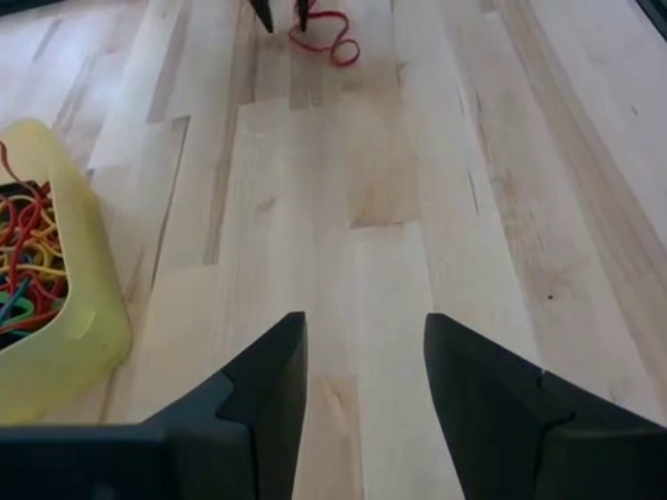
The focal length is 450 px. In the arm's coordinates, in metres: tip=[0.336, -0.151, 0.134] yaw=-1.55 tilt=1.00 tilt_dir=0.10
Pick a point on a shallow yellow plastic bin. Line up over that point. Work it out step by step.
Shallow yellow plastic bin: at (34, 375)
Going straight down, the gripper lands at: (386, 457)
Offset right in the picture ≈ -0.174 m
Offset up in the picture ≈ 0.038 m
Picture right, in the arm's axes = (cos(yaw), sin(yaw)) = (cos(-1.55), sin(-1.55)) = (0.021, -1.000)
Picture up, in the arm's axes = (-sin(yaw), cos(yaw)) = (1.000, 0.021)
Move = offset right × picture right + offset up × picture up = -0.174 × (0.021, -1.000) + 0.038 × (1.000, 0.021) = (0.034, 0.175) m
Goal = tip + move = (0.336, -0.151) + (0.034, 0.175) = (0.370, 0.024) m
Distance to move = √(0.034² + 0.175²) = 0.178 m
Already lined up (within 0.02 m)? 0.178 ≥ 0.02, so no
